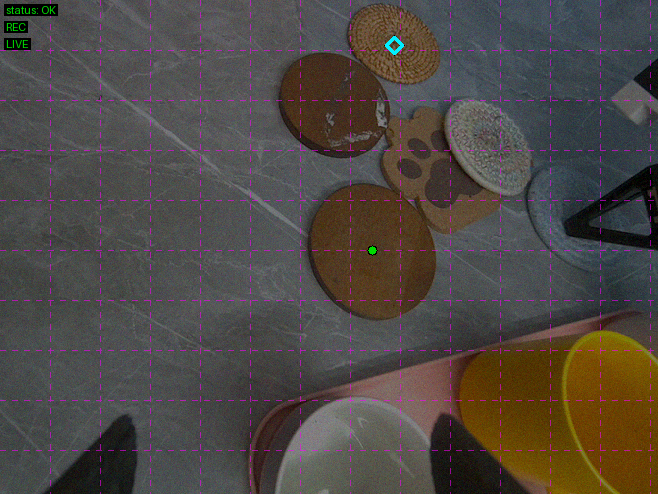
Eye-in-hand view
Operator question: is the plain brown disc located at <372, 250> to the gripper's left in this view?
No
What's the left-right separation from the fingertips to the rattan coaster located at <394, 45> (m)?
Right 0.126 m
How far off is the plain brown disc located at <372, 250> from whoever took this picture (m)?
Approx. 0.307 m
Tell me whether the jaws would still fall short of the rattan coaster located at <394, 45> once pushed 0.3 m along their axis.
Yes
